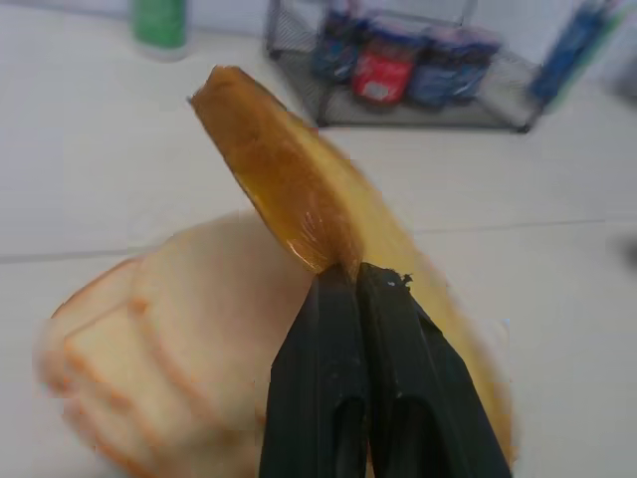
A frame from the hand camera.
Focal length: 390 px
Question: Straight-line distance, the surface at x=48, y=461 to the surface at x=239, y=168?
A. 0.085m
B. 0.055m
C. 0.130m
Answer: C. 0.130m

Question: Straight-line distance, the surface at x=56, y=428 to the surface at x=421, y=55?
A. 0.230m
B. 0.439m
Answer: B. 0.439m

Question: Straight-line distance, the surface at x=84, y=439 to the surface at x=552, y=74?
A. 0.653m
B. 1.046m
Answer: A. 0.653m

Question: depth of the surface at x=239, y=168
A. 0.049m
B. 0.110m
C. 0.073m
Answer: B. 0.110m

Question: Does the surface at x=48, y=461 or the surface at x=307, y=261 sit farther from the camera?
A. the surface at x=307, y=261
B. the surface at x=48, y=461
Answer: B. the surface at x=48, y=461

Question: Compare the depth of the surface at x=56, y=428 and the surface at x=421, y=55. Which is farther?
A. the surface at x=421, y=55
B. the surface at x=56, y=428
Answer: A. the surface at x=421, y=55

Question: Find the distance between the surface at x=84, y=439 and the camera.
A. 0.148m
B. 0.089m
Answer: A. 0.148m

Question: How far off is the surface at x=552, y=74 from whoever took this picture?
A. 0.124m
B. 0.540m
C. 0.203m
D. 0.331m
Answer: B. 0.540m

